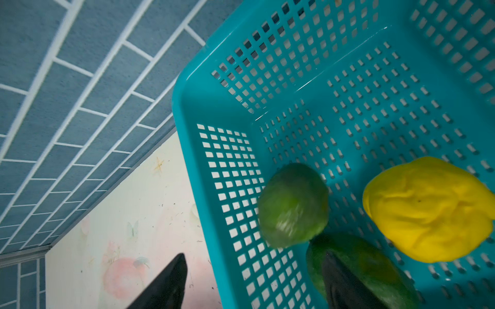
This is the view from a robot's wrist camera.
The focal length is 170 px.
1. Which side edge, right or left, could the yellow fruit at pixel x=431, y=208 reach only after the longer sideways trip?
left
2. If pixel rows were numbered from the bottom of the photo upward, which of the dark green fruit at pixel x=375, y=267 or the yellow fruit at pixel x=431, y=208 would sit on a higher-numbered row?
the yellow fruit
